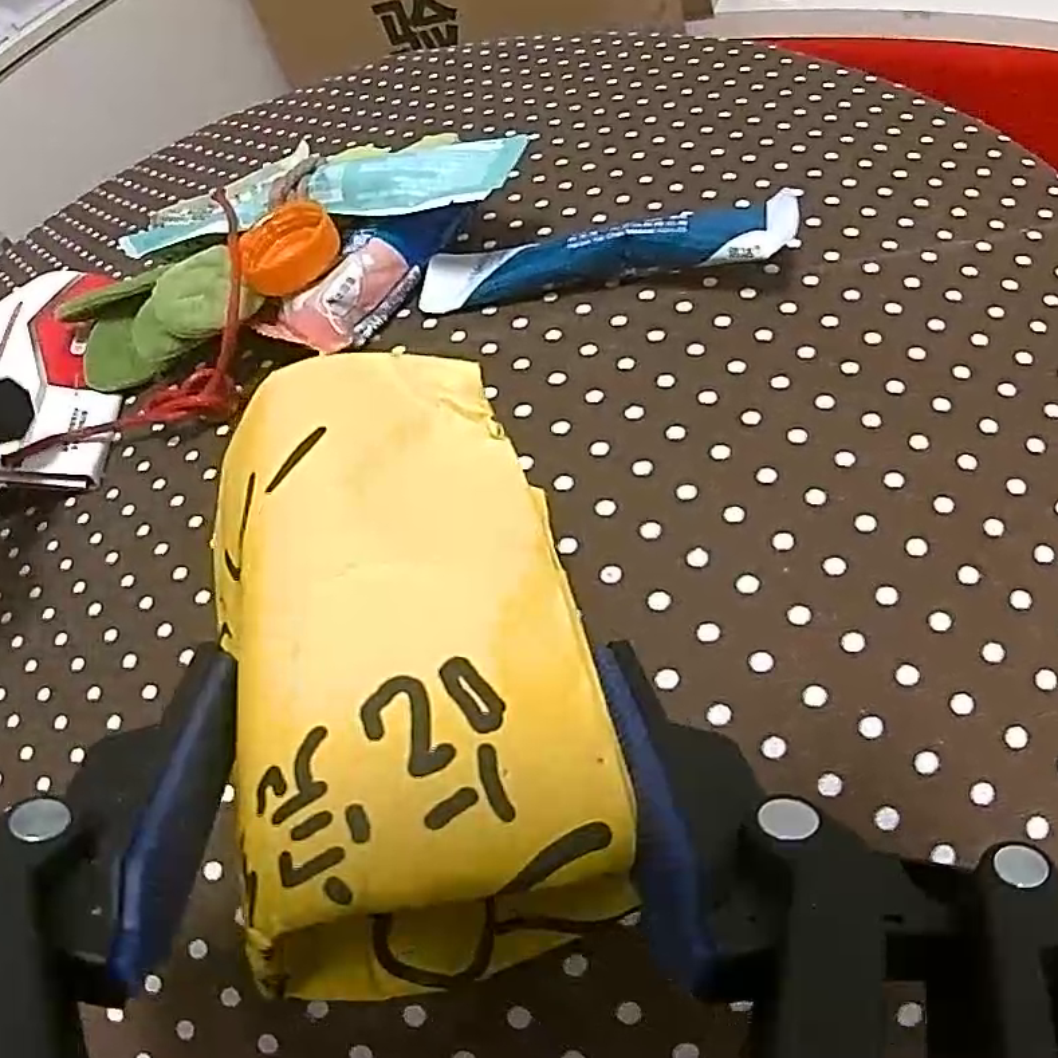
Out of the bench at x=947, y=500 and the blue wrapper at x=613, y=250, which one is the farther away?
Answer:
blue wrapper
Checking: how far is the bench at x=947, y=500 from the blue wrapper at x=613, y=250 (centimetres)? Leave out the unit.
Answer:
10.6
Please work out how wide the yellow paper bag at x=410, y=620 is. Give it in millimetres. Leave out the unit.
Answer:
45
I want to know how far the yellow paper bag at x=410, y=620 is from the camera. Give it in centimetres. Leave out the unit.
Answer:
9.9
